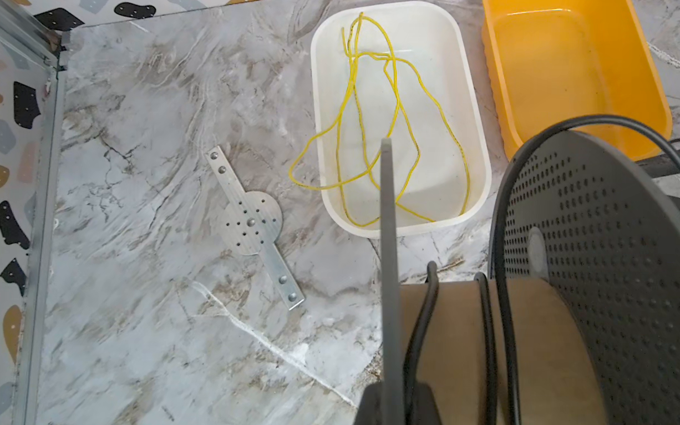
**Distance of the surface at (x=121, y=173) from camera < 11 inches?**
Nope.

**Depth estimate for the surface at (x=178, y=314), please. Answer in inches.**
16.6 inches.

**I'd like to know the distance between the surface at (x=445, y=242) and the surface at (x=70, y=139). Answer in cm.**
45.3 centimeters.

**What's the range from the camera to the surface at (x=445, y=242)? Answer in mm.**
389 millimeters.

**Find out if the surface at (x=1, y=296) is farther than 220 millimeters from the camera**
Yep.

